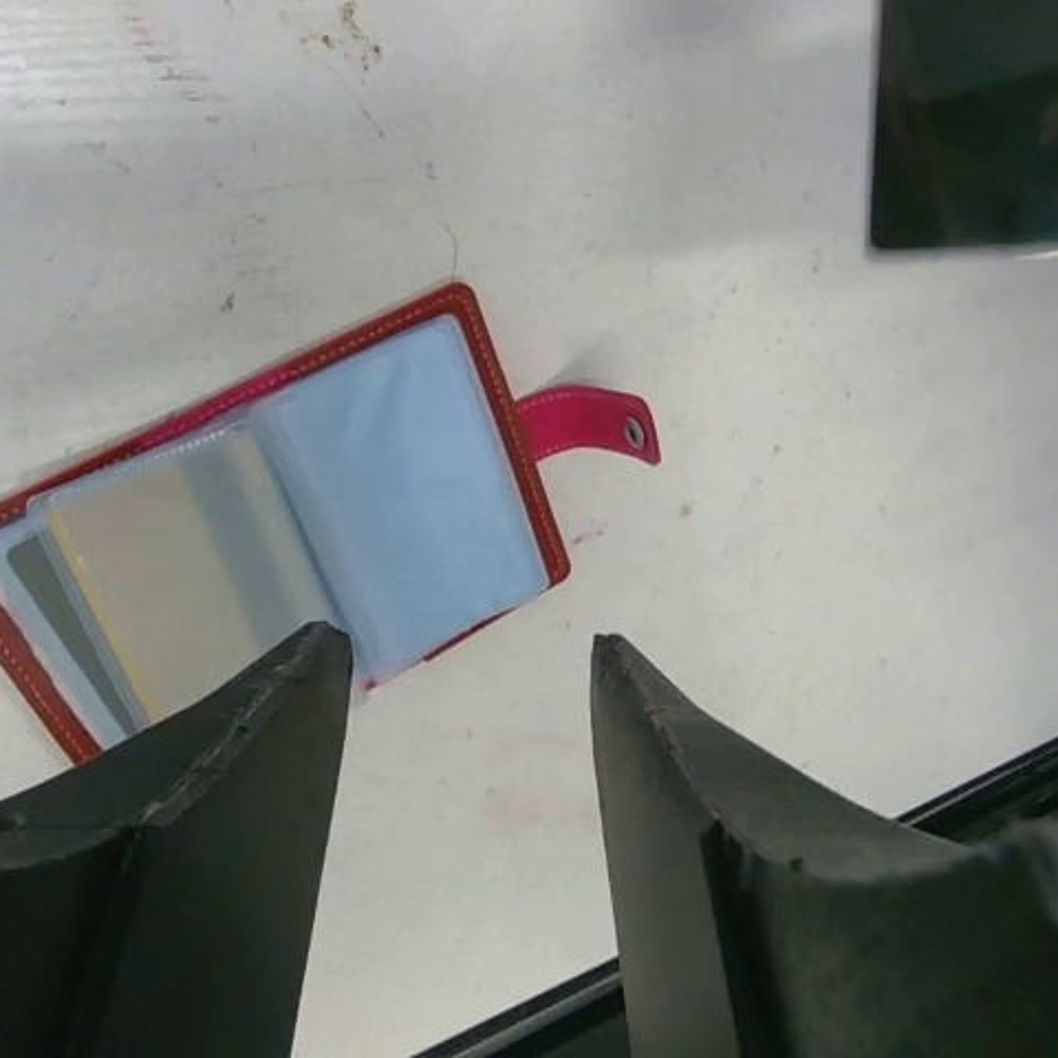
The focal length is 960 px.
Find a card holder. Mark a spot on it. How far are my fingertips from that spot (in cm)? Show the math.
Where the fingertips would meet: pixel (464, 649), depth ≈ 14.9 cm
Card holder: pixel (382, 428), depth ≈ 26.7 cm
Forward = object depth − fingertip depth = 26.7 − 14.9 = 11.8 cm
Right of the fingertips ≈ -2.7 cm
Down from the fingertips ≈ -4.8 cm
Total distance = √(forward² + right² + down²) = √(11.8² + (-2.7)² + (-4.8)²) = 13.0 cm
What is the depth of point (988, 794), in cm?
49.8
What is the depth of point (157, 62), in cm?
22.4
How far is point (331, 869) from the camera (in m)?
0.322
